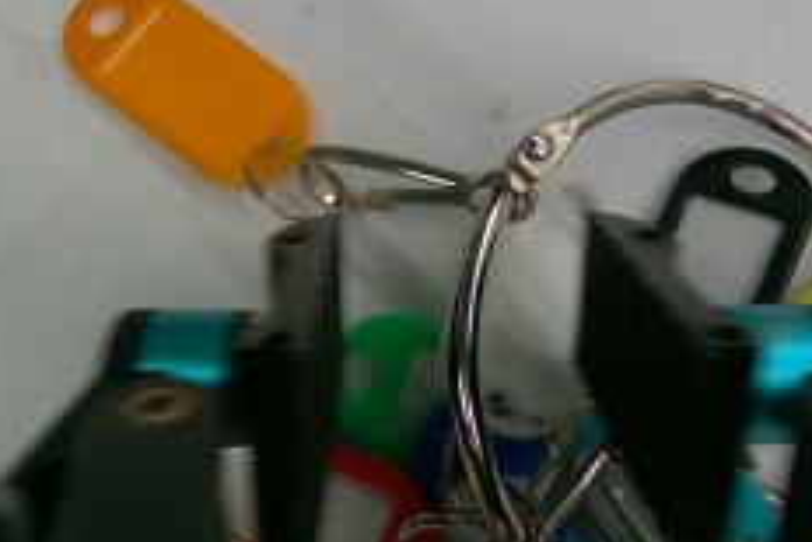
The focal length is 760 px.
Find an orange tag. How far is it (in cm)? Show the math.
Location: (159, 61)
Edge pixels: (148, 131), (224, 31)
Apparent size = √((224 − 148)² + (131 − 31)²) = 126 px
Actual size ≈ 2.1 cm
Distance = focal length × actual size ÷ apparent size = 760 × 2.1 ÷ 126 = 12.7 cm
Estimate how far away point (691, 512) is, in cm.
7.3
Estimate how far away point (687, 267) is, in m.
0.126
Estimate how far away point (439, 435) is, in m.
0.111
